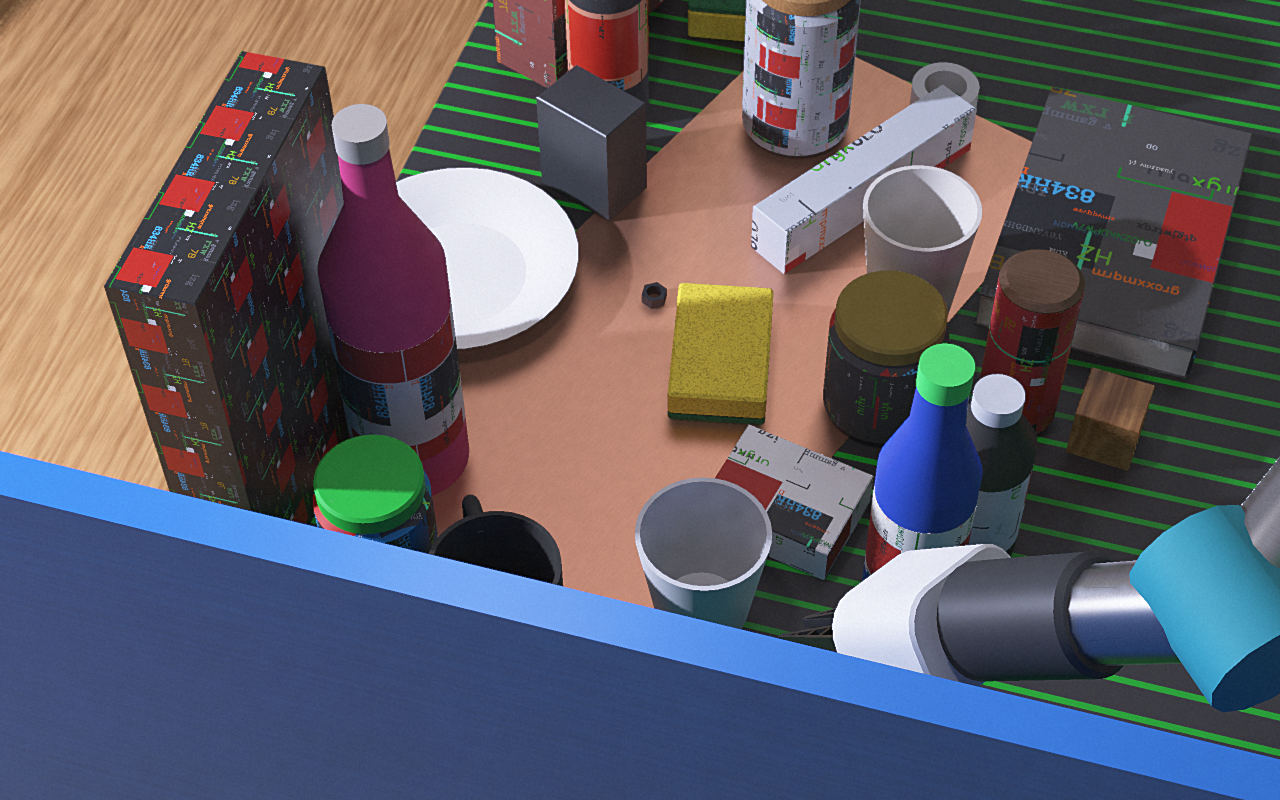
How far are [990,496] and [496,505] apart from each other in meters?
0.320

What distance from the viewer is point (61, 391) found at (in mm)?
2273

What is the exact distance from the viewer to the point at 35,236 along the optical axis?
2.418 m

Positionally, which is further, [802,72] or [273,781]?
[802,72]

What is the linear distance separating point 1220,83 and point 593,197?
0.496 m

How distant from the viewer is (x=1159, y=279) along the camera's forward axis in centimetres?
141.8

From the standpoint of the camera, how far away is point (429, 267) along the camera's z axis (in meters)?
1.207

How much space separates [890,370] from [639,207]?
282 mm

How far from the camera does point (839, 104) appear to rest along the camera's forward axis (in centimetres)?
150.7

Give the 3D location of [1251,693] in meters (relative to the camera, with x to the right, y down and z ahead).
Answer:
(0.256, 0.123, 0.869)

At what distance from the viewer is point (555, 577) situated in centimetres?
119.5

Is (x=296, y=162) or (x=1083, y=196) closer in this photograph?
(x=296, y=162)

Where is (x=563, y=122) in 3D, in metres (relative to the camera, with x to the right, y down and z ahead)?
(-0.054, -0.195, 1.455)

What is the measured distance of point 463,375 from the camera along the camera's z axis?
141.2 centimetres

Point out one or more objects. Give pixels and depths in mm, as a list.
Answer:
- box (240, 296): 1138 mm
- block (1109, 418): 1331 mm

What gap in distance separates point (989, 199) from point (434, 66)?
1228mm

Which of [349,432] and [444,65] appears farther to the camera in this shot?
[444,65]

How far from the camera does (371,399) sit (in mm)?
1268
